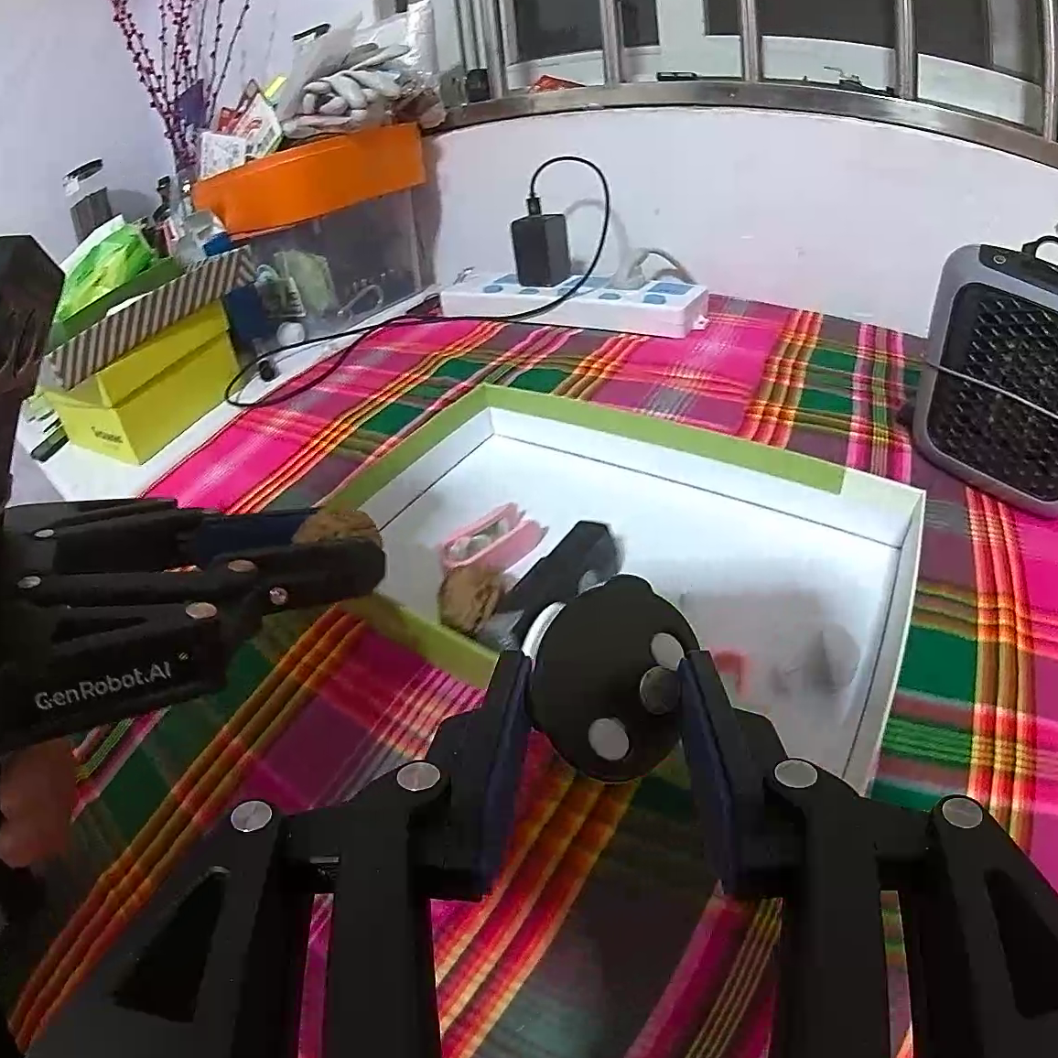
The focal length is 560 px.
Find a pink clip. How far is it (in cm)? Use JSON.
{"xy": [503, 534], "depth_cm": 25.6}
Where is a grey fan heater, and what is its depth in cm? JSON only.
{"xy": [1032, 349], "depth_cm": 20.6}
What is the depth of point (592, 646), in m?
0.116
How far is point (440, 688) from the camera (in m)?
0.204
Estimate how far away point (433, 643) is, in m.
0.193
